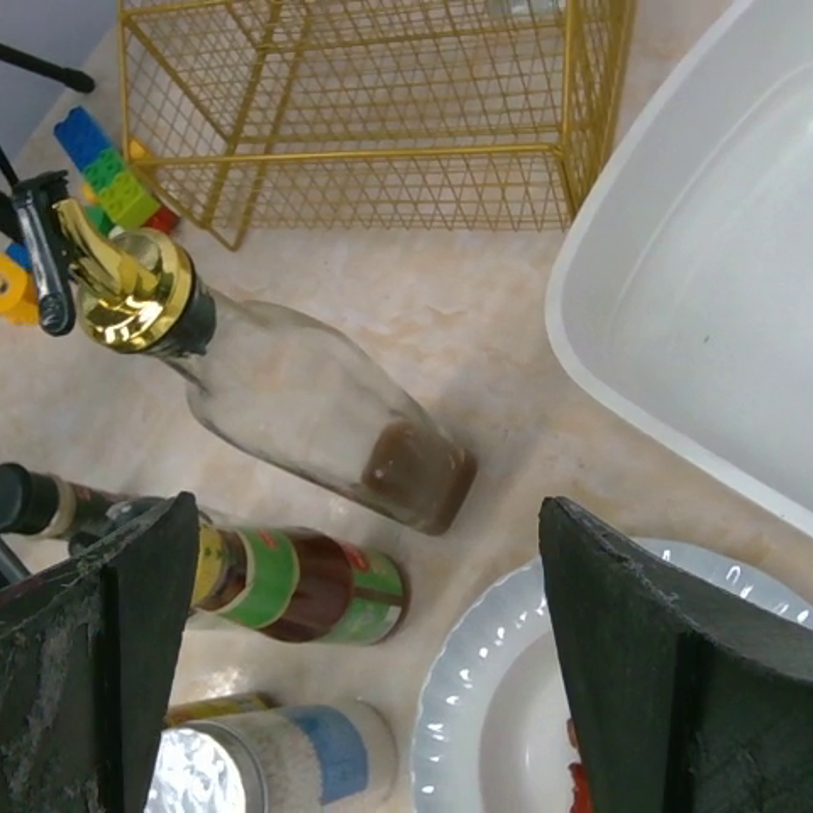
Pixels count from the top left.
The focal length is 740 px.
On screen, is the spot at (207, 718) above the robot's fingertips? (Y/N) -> N
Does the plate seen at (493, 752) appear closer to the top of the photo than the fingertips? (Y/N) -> N
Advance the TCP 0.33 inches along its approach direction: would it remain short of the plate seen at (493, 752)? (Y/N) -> Y
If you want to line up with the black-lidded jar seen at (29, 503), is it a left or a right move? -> left
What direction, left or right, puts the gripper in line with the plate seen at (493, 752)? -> right
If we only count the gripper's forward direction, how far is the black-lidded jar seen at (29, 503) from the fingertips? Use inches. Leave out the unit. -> 5.5
